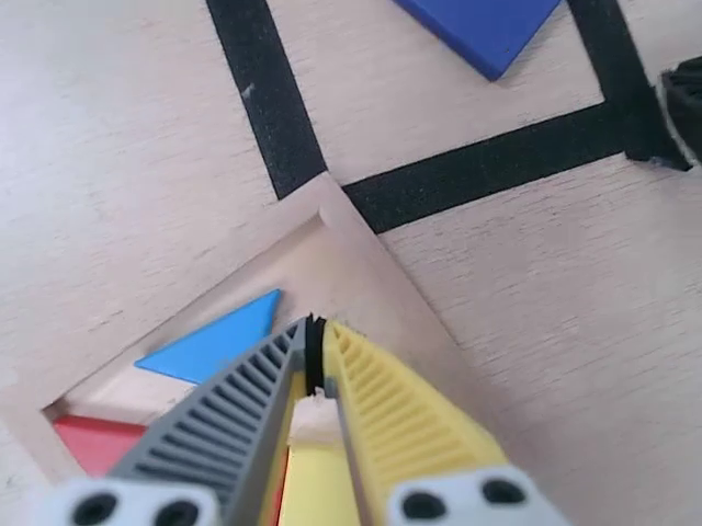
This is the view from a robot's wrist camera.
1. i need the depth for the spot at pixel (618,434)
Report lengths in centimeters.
~17 centimeters
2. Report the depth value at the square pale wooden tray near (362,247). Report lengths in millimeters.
~163 millimeters
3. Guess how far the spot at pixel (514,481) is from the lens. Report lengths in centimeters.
~7 centimeters
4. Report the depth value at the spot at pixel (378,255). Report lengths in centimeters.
~16 centimeters
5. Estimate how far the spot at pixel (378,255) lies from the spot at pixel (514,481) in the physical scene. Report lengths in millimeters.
~96 millimeters
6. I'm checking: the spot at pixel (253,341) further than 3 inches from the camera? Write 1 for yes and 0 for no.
1
